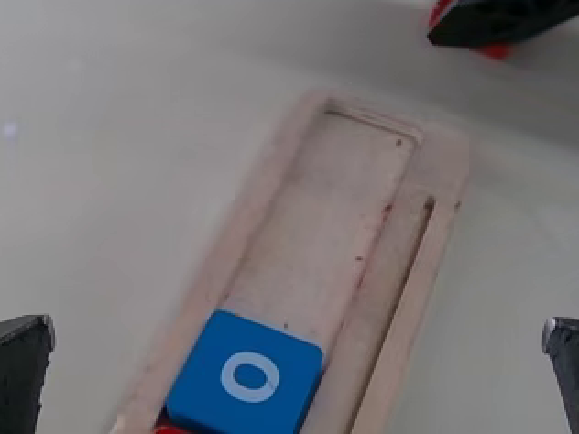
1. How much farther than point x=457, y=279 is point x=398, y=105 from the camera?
Roughly 4.3 cm
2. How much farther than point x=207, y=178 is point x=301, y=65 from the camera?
Roughly 3.6 cm
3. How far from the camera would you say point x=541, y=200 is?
Roughly 23.0 cm
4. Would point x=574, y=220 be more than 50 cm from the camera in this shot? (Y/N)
N
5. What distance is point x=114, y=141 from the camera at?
Roughly 23.0 cm
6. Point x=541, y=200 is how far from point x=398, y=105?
Roughly 5.7 cm
